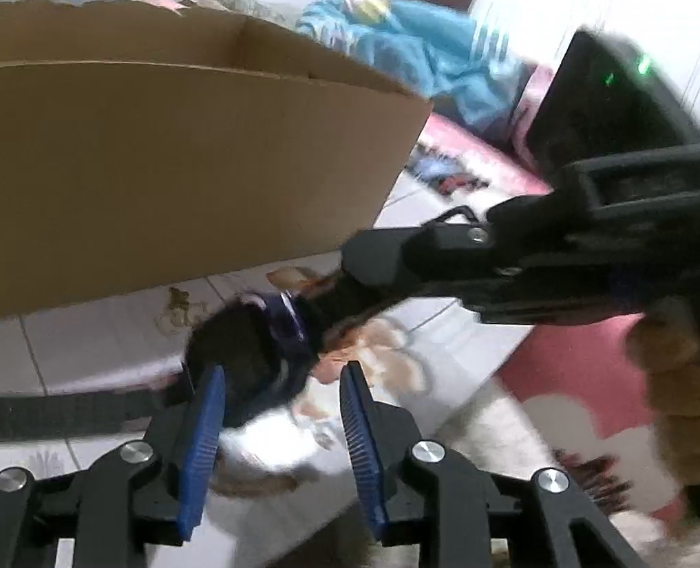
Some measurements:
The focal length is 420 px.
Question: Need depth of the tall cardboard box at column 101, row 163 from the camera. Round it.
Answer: roughly 13 cm

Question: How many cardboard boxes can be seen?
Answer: There is one cardboard box.

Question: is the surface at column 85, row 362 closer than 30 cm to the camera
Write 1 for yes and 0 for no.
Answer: 1

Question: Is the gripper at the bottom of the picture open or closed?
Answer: It is open.

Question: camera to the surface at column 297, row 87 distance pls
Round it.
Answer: roughly 16 cm

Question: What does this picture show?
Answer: An open black and blue gripper is in front of a black watch, which another black gripper device seems to be holding at one end, above a white flower-patterned surface with a brown cardboard box behind.

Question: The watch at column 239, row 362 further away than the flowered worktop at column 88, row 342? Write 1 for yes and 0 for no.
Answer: 0

